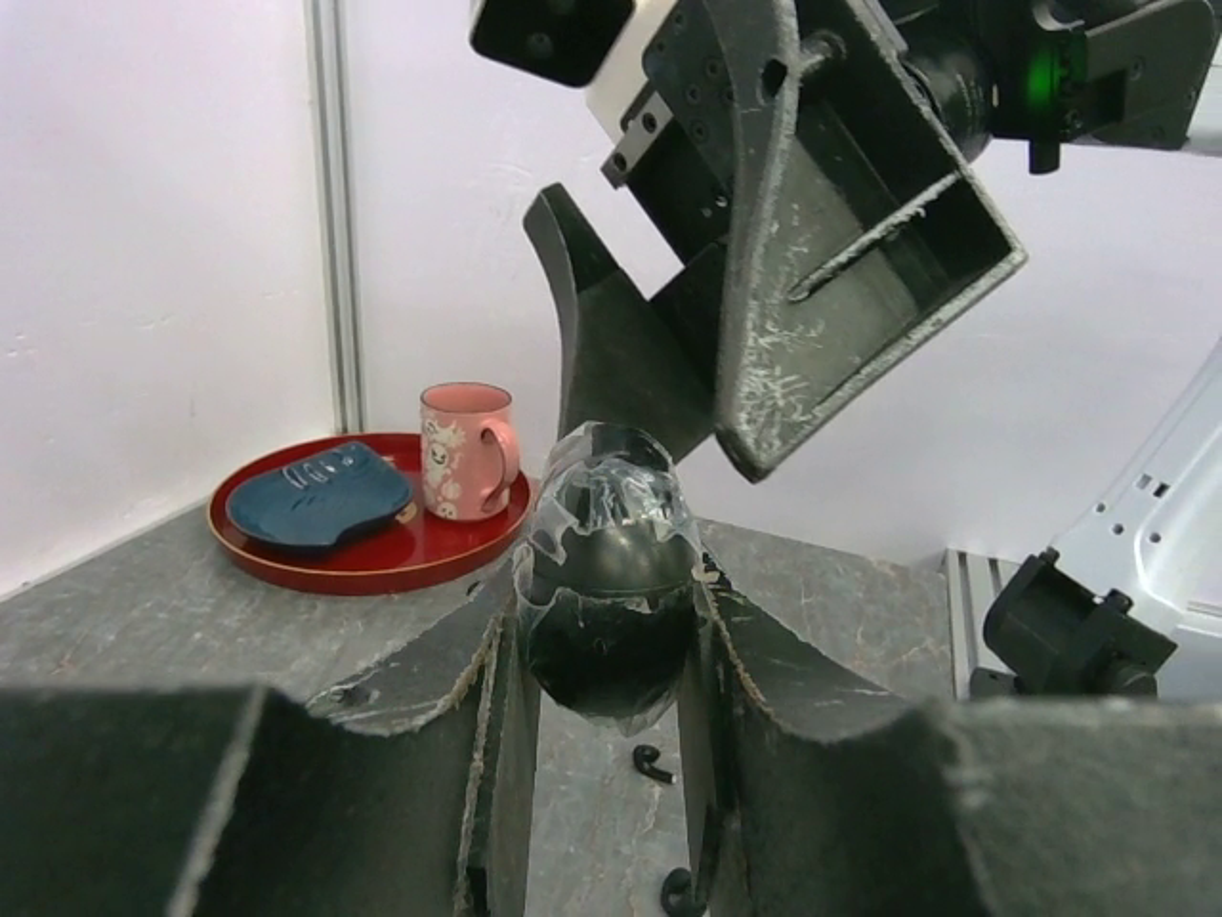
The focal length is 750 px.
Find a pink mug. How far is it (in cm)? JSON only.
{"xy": [468, 440], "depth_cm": 69.1}
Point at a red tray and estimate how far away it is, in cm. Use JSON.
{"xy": [417, 553], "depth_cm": 67.8}
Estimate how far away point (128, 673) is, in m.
0.515
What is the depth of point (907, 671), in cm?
58.3
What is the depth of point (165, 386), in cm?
71.5
